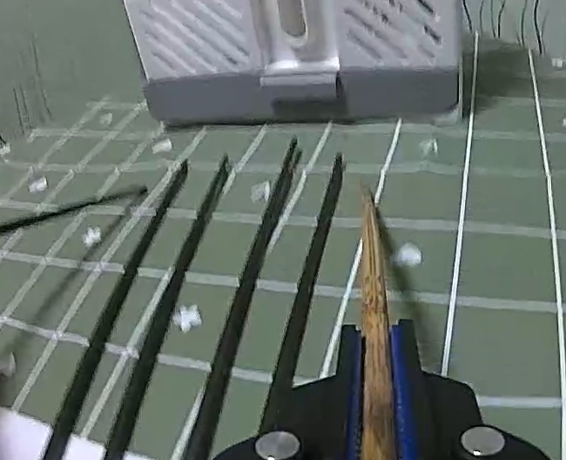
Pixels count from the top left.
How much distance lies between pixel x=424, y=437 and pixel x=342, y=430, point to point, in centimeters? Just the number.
1.4

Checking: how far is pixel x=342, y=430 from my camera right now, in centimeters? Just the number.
8.7

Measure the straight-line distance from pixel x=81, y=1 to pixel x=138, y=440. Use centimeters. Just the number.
87.4

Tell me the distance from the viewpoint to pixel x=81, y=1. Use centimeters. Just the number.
85.7

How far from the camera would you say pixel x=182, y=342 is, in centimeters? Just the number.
24.0

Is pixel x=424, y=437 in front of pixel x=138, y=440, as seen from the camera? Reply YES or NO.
YES

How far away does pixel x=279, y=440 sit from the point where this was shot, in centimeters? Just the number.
8.2

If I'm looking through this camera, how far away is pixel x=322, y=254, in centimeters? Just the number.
26.4

